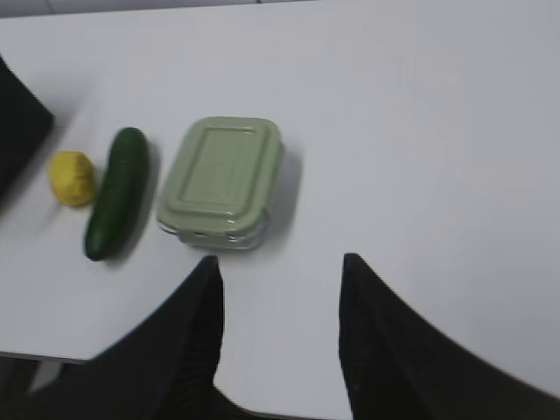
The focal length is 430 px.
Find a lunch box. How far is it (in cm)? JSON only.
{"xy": [223, 183], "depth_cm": 38.6}
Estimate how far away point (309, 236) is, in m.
0.406
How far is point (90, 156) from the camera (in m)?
0.518
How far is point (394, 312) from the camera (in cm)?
8.7
